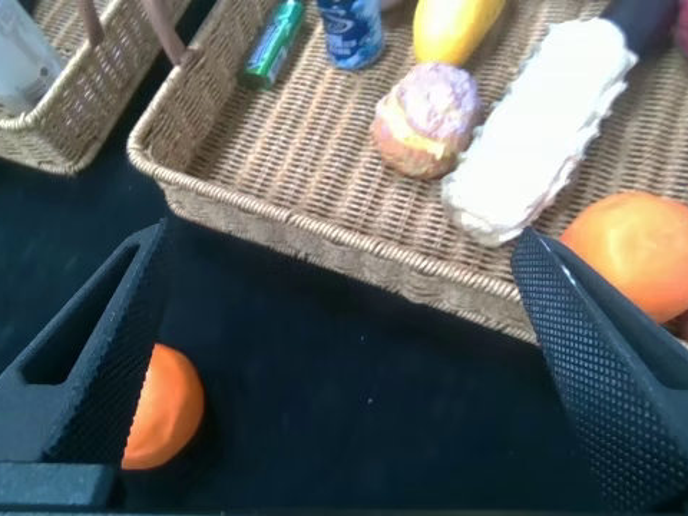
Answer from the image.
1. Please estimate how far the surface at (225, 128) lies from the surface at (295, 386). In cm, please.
22.0 cm
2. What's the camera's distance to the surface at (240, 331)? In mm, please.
321 mm
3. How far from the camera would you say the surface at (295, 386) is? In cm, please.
30.3 cm
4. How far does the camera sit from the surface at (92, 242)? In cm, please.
35.7 cm
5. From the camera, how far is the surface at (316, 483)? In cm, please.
27.9 cm
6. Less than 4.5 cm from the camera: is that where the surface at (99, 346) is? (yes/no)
no
